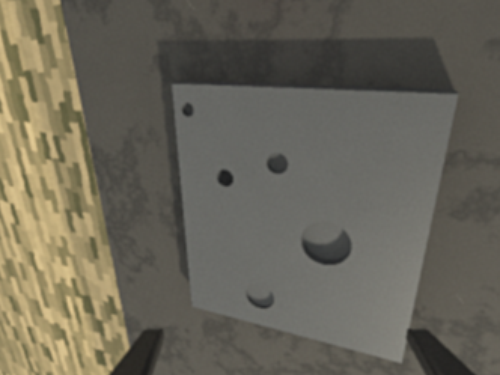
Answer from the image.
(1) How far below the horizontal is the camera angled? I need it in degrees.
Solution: 59
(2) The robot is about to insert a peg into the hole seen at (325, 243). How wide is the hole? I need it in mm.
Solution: 32
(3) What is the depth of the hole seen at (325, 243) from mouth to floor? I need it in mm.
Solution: 7
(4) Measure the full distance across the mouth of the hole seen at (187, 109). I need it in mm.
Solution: 9
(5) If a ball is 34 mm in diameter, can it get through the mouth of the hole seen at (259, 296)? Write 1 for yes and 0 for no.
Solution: 0
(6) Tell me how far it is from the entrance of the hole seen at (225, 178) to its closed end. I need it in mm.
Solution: 12
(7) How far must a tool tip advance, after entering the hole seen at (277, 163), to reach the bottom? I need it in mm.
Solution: 5
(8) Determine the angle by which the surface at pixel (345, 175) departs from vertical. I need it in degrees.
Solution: 90
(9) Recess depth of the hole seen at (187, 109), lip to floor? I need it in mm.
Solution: 5
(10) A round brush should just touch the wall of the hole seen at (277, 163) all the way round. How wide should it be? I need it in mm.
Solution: 14
